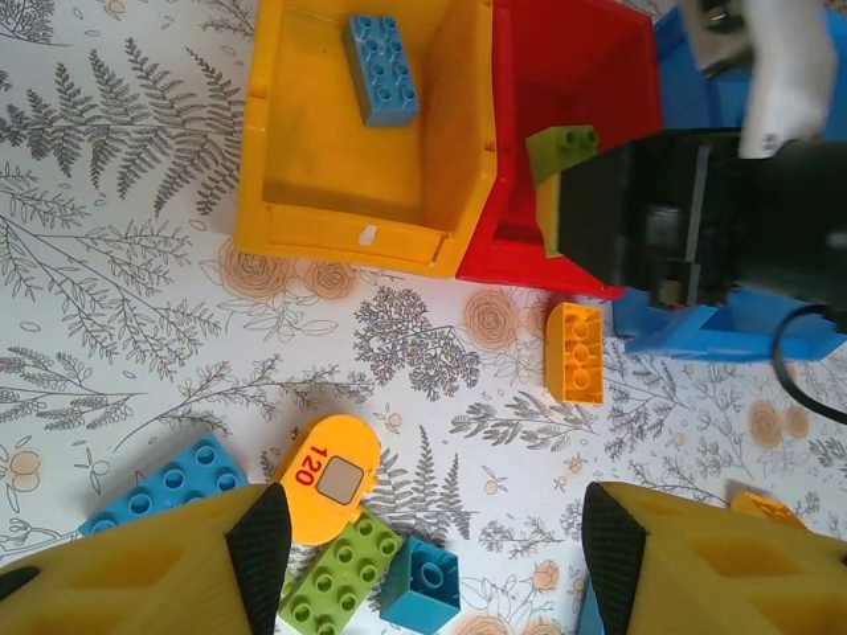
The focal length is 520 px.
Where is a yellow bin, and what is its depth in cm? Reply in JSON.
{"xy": [336, 188], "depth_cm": 30.7}
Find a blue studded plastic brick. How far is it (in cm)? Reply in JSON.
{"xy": [380, 69], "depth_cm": 31.0}
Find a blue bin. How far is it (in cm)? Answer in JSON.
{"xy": [686, 340], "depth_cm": 31.2}
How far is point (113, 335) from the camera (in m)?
0.250
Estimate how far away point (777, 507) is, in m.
0.377
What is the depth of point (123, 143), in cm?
26.8
